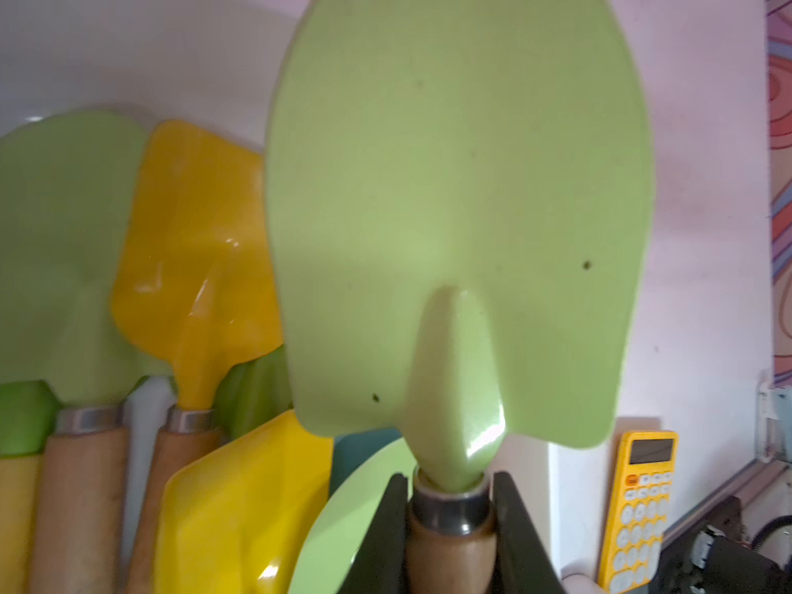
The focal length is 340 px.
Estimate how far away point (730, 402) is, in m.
0.435
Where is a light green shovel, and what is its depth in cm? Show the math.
Location: (458, 213)
Edge pixels: (270, 248), (646, 248)
Span in the image = 646 - 270 = 376 px
Physical span ≈ 6.3 cm
Distance from the camera = focal length * physical span / span in the image = 340 * 6.3 / 376 = 5.7 cm
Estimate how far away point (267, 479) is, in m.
0.128
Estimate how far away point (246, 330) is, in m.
0.148
